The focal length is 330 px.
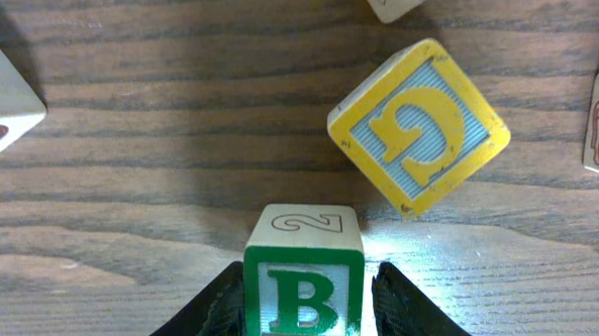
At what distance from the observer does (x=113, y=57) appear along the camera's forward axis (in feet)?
0.34

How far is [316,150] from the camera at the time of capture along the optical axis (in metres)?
0.10

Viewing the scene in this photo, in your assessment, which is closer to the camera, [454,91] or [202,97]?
[454,91]

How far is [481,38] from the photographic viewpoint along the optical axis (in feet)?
0.30

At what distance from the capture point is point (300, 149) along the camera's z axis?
10.6cm

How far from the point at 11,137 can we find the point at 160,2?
2.61 inches

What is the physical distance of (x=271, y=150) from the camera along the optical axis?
0.11m

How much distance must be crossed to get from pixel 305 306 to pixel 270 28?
78 mm

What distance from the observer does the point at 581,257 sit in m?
0.11

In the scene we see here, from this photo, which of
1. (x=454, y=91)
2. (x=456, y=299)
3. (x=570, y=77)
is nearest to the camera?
(x=454, y=91)

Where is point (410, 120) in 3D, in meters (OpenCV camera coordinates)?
(0.024, -0.010, 0.071)

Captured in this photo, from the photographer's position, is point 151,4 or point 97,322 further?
point 97,322

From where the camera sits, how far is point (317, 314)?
3.22 inches

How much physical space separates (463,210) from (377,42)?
6.0cm

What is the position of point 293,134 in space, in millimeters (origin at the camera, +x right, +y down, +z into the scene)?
(-2, -11, 105)

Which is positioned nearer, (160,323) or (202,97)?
(202,97)

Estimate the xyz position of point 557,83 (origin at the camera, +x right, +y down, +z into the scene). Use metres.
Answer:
(0.077, -0.025, 0.094)

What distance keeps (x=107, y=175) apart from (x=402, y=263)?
0.347ft

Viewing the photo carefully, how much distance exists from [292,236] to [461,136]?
0.05 m

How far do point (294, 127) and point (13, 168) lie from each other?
0.326ft

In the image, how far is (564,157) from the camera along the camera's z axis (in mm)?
99

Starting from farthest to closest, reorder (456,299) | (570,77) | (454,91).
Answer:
(456,299) → (570,77) → (454,91)

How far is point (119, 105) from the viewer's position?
0.11 meters
